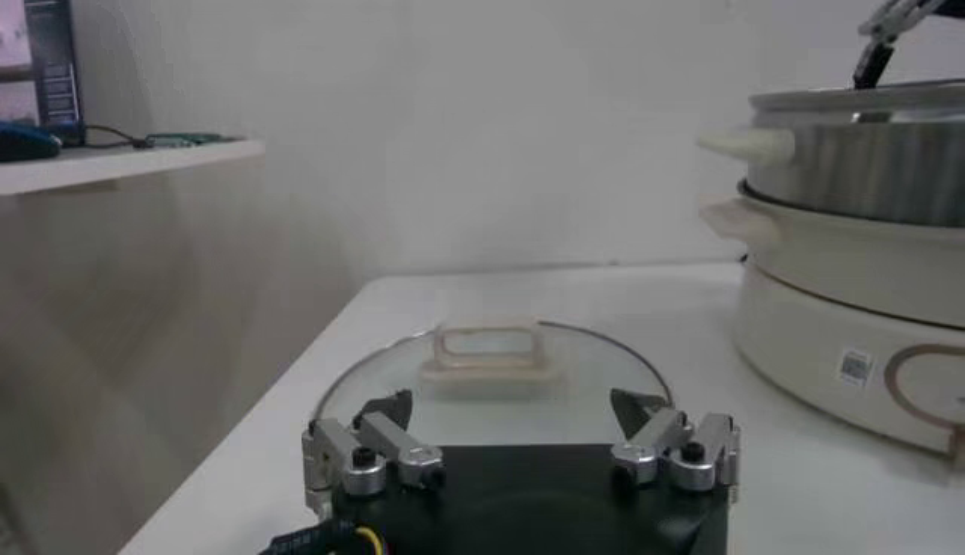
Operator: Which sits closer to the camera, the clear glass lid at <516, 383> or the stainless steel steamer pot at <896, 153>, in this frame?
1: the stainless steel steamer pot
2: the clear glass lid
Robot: 1
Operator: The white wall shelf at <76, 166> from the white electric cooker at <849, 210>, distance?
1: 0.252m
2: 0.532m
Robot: 2
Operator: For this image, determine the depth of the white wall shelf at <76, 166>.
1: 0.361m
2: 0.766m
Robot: 1
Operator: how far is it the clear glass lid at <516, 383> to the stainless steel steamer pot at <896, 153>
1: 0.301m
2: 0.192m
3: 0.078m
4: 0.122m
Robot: 1
